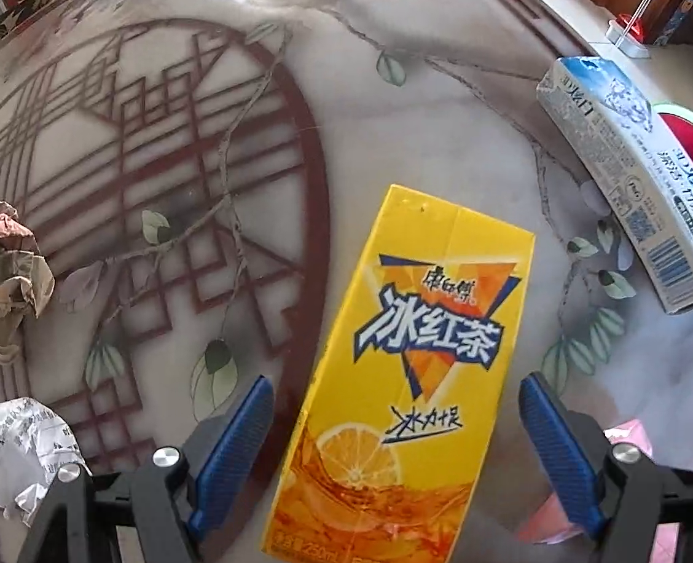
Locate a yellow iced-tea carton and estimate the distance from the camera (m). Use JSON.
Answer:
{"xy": [408, 385], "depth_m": 0.107}

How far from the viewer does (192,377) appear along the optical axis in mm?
146

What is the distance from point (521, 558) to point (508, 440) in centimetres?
5.7

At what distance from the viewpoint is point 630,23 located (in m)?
1.159

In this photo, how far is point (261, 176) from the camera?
0.174m

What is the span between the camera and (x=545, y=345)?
0.145 metres

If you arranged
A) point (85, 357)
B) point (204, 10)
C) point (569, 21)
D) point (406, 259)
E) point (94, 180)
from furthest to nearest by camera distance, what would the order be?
point (569, 21) > point (204, 10) > point (94, 180) > point (85, 357) > point (406, 259)

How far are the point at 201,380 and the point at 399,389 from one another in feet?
0.284

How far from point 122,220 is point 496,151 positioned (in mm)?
197

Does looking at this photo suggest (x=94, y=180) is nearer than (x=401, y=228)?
No

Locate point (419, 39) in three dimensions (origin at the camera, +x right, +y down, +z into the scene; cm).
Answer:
(4.3, -15.8, 20.6)

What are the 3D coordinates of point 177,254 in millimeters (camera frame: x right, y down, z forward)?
(-79, -12, 164)

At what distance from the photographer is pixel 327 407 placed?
0.346 feet

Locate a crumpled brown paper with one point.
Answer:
(2,280)

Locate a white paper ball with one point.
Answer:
(11, 458)

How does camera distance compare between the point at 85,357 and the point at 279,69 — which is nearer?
the point at 85,357

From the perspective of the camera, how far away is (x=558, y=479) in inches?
2.97

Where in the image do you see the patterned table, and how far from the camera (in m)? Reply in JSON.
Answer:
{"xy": [463, 77], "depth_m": 0.194}

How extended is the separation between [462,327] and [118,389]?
14.9 cm

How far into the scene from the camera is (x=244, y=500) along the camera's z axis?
130 millimetres

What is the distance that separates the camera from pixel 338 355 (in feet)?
0.363
